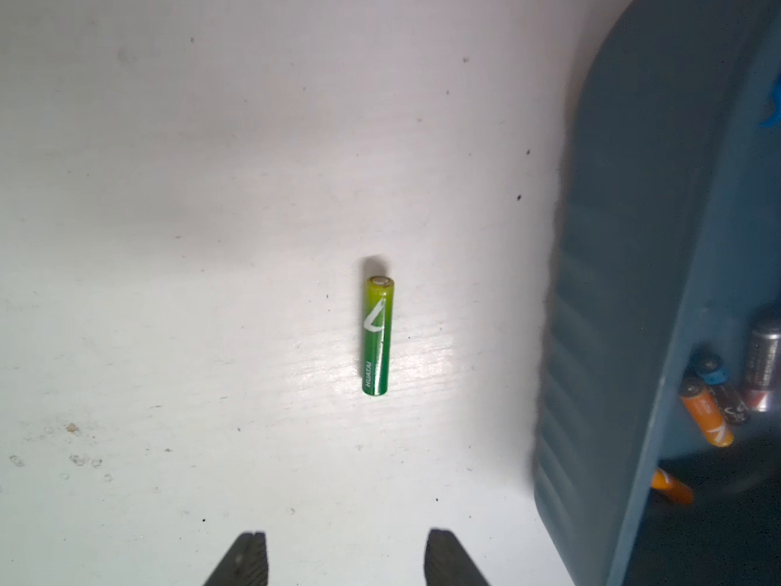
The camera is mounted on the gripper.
For the TCP to aim directly at the green battery at (376, 336), the required in-plane correction is 0.9 cm right and 2.2 cm up.
In the pointing direction, the distance still to close between the jaws and the green battery at (376, 336) is 6.2 cm.
